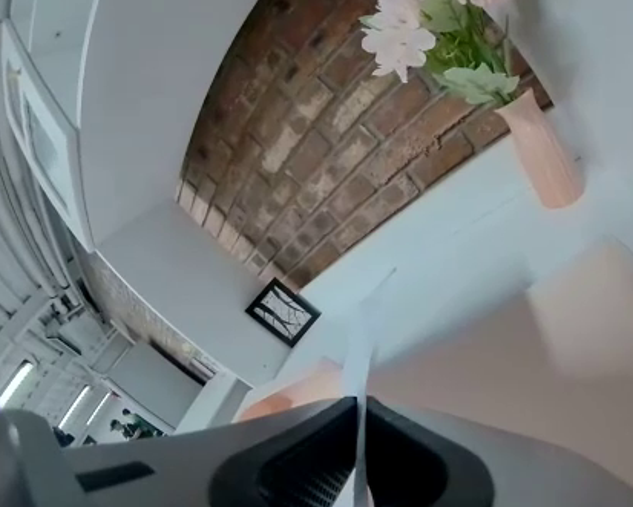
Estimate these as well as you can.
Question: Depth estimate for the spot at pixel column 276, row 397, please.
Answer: Close to 28.1 centimeters.

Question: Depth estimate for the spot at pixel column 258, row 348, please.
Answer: Close to 53.0 centimeters.

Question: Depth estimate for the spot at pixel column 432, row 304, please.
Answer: Close to 25.6 centimeters.

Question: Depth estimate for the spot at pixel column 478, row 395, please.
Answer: Close to 12.2 centimeters.

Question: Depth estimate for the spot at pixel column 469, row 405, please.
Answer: Close to 12.3 centimeters.

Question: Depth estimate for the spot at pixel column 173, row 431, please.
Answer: Close to 163.4 centimeters.

